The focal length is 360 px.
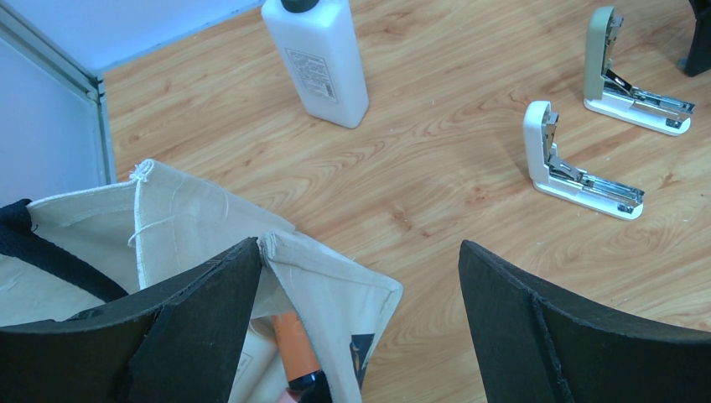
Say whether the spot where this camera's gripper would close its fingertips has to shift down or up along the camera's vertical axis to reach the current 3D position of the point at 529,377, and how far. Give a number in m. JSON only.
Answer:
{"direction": "down", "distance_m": 0.025}

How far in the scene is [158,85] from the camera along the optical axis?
21.11 inches

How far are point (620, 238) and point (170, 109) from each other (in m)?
0.582

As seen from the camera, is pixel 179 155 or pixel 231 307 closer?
pixel 231 307

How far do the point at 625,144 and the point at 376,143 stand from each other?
28.0 cm

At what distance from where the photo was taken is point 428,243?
39.1 centimetres

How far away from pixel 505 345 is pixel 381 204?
0.317 m

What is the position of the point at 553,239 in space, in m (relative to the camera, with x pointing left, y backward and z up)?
(-0.198, -0.374, -0.036)

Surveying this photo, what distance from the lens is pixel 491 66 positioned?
463 millimetres

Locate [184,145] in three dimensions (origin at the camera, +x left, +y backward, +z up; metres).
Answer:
(0.240, -0.488, 0.080)

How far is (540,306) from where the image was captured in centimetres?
8.4

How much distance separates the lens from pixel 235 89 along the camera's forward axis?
51.1 cm

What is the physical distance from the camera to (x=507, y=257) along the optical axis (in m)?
0.374

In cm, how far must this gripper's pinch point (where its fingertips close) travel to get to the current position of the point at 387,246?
25.1

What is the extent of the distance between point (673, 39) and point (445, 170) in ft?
1.074

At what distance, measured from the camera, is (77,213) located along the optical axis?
17.1cm

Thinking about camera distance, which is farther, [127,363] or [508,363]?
[508,363]

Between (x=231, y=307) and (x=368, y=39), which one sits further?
(x=368, y=39)

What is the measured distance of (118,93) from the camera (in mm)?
543

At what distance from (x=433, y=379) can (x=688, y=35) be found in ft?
1.659

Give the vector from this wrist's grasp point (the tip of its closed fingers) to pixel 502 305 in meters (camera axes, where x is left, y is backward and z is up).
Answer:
(-0.042, 0.045, -0.011)

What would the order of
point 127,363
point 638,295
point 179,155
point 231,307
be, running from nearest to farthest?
point 127,363
point 231,307
point 638,295
point 179,155

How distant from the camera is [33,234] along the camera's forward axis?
17.2 cm

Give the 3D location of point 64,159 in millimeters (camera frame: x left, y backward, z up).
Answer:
(402, -484, 61)

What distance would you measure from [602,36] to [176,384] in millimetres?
421

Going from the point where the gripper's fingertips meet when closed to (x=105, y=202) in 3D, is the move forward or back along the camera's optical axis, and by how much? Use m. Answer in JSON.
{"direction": "forward", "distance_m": 0.019}

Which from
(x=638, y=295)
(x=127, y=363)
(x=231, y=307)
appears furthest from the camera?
(x=638, y=295)
